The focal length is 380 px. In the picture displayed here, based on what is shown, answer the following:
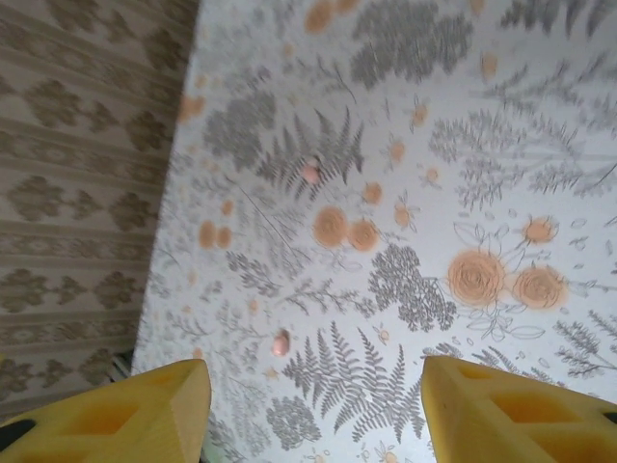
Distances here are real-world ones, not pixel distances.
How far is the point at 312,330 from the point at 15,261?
0.475 m

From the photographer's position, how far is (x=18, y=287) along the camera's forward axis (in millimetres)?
559

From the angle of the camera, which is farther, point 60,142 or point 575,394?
point 60,142

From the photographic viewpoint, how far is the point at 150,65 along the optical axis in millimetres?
632

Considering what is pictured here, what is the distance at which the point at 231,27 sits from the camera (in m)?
0.532

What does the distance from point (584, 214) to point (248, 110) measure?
385mm

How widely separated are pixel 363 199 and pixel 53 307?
545 mm

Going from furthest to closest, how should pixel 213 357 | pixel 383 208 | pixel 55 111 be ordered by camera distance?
pixel 55 111 > pixel 213 357 > pixel 383 208

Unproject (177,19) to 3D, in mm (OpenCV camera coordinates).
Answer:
(-232, -368, 649)

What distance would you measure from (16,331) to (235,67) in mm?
515

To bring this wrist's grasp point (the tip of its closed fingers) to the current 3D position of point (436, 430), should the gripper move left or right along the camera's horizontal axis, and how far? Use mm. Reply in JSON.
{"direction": "right", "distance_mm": 27}

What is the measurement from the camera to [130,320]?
69.3cm

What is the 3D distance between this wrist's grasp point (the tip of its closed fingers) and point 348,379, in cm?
27.2

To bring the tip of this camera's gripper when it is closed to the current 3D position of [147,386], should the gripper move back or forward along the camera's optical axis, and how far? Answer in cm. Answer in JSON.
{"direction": "back", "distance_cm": 1.8}

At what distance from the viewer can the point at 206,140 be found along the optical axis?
54.5 centimetres

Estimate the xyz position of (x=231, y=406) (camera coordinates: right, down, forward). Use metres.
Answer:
(-0.096, 0.211, 0.450)

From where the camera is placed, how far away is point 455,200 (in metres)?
0.295

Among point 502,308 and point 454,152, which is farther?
point 454,152

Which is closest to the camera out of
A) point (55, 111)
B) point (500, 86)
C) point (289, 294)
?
point (500, 86)

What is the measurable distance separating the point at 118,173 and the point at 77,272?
176mm

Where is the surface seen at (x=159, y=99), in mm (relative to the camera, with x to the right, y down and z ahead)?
(-265, -229, 653)

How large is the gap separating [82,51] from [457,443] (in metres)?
0.686

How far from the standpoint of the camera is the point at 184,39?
66.3 centimetres

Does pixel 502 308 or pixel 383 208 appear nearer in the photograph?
pixel 502 308

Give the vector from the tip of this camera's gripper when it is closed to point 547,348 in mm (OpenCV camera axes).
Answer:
(154, 41, 151)

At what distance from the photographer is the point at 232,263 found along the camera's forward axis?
0.475 metres

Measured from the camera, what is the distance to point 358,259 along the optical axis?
350 mm
